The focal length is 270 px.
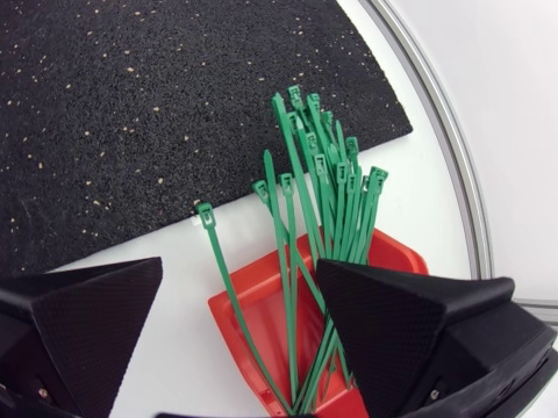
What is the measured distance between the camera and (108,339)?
0.193ft

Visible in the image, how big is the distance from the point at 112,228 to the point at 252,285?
13.4 cm

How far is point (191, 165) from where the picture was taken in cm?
22.9

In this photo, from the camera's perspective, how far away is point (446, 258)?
1.189 feet

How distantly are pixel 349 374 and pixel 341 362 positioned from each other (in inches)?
0.96

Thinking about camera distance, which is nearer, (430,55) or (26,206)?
(26,206)

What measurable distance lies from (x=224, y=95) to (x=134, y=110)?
93mm

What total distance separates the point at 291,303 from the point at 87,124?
247 millimetres

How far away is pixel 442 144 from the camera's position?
14.84 inches

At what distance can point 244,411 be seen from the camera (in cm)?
23.6

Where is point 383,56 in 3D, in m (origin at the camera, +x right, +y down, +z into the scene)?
(0.179, -0.244, 0.357)

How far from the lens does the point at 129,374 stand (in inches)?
7.85

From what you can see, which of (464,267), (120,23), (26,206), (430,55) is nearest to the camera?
(26,206)

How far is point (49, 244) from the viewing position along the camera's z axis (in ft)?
0.574

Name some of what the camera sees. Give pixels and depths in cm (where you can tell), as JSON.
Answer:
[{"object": "red box", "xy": [393, 254], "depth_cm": 19.0}, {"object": "green cable ties", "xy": [317, 197]}, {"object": "mat", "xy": [138, 116], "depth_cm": 21.4}]

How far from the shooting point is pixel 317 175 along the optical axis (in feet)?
0.602

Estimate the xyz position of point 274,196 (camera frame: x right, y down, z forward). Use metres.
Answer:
(-0.003, -0.008, 0.172)

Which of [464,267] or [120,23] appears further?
[464,267]
